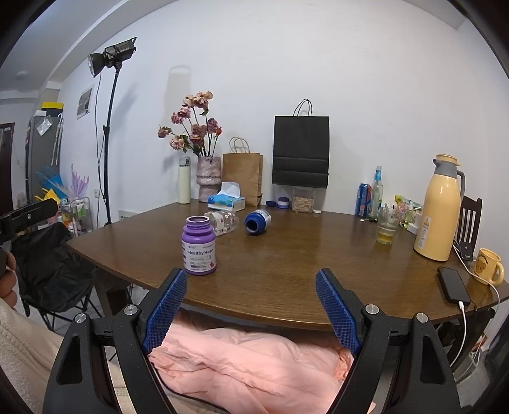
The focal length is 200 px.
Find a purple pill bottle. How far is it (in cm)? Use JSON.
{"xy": [199, 246], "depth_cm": 32.2}
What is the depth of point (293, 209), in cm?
91.0
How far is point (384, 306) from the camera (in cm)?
24.0
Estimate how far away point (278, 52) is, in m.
0.791
